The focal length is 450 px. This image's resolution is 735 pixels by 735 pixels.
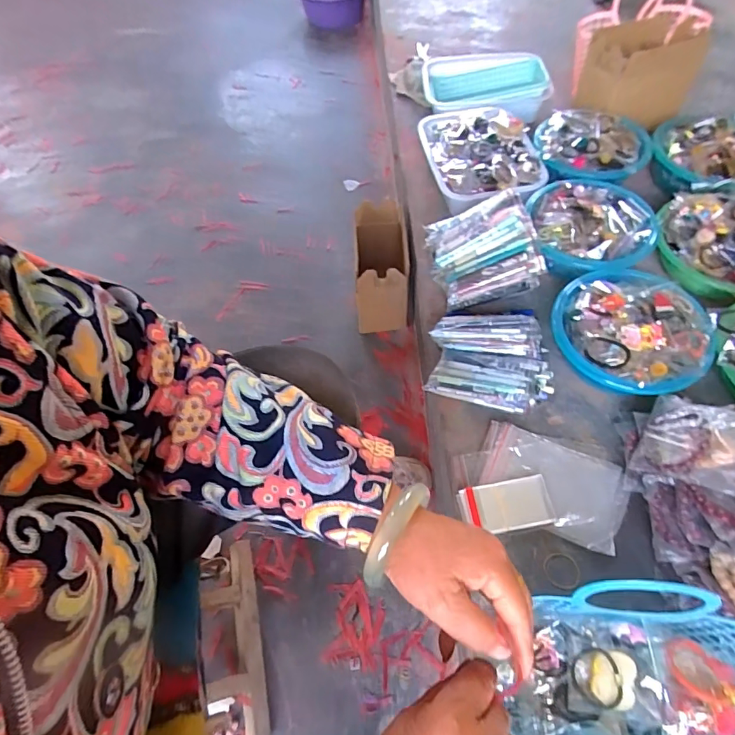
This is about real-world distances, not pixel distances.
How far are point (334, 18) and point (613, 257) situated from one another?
66.45 inches

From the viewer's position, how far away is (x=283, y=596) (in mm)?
738

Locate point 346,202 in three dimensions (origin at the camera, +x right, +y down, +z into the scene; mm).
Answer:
(-55, -453, 1280)

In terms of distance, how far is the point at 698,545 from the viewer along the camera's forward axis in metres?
0.507

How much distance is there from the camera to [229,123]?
1.547m

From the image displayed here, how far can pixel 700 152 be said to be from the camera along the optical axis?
845 millimetres

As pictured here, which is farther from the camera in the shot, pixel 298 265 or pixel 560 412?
pixel 298 265

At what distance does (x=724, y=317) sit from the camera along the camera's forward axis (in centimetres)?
66.1

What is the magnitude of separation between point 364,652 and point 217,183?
129.9cm

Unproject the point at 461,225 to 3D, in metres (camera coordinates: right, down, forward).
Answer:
(0.158, -0.236, 0.763)

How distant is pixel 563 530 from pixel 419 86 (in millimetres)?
1115

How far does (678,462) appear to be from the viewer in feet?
1.784

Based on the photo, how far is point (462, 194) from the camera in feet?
2.844

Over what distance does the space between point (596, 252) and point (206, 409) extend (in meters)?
0.684

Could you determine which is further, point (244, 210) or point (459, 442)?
point (244, 210)

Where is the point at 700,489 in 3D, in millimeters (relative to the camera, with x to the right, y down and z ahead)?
(400, 147, 519)

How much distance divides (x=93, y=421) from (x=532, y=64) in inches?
46.73

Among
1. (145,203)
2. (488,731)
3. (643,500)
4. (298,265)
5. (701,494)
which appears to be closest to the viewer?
(488,731)

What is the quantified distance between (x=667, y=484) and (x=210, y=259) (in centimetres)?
109.5

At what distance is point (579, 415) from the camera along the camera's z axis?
673 millimetres

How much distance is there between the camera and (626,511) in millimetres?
581

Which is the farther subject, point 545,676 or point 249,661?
point 249,661

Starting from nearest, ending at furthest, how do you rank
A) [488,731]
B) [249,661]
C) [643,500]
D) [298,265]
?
[488,731]
[643,500]
[249,661]
[298,265]
